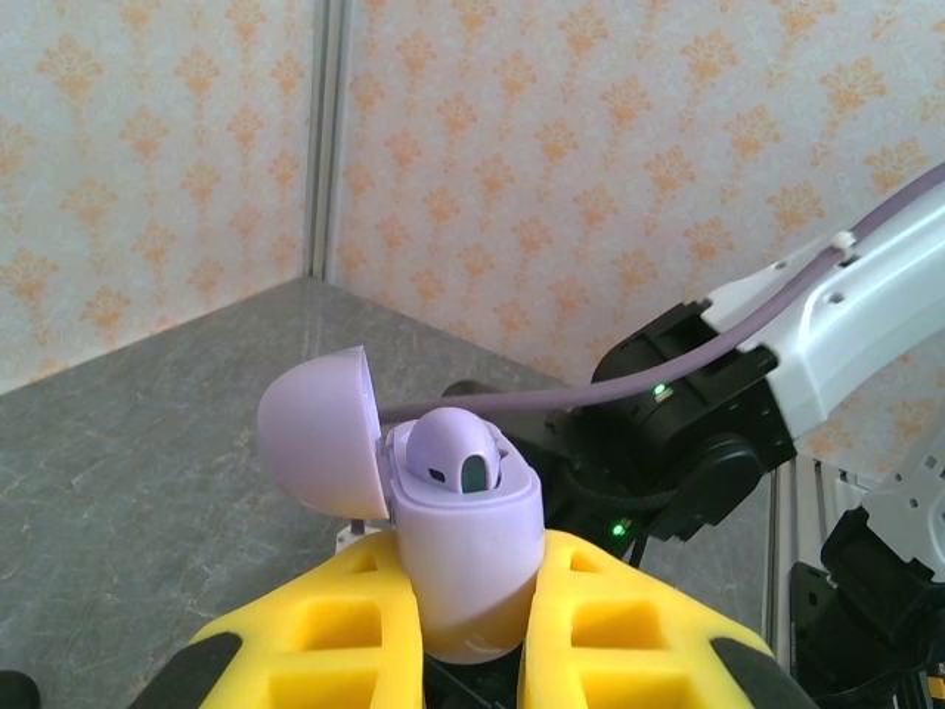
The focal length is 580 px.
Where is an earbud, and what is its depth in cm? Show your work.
Position in the image: (454, 454)
Edge pixels: (406, 450), (498, 450)
Size in pixels = 498 - 406 = 92 px
Actual size: about 1.3 cm
Distance from the camera = focal length * actual size / size in pixels = 580 * 1.3 / 92 = 8.2 cm
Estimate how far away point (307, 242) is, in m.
0.92
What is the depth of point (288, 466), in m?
0.08
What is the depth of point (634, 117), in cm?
66.7
